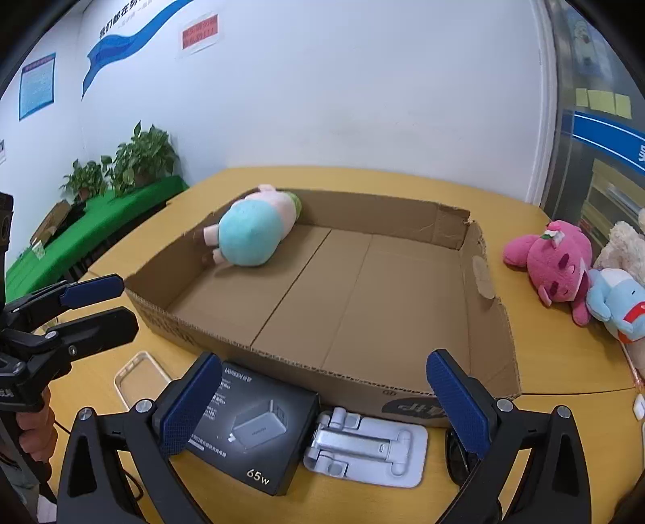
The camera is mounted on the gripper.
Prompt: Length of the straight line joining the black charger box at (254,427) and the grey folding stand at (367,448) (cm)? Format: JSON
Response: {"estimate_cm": 9.6}

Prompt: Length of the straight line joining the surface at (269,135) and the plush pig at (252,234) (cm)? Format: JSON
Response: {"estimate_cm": 74.7}

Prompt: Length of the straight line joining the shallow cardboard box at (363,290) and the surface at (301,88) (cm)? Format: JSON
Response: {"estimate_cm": 81.1}

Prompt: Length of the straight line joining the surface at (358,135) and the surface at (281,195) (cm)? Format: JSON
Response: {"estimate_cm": 55.1}

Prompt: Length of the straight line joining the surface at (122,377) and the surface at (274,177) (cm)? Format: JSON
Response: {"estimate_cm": 75.6}

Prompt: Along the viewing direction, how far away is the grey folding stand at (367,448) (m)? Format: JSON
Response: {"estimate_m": 0.174}

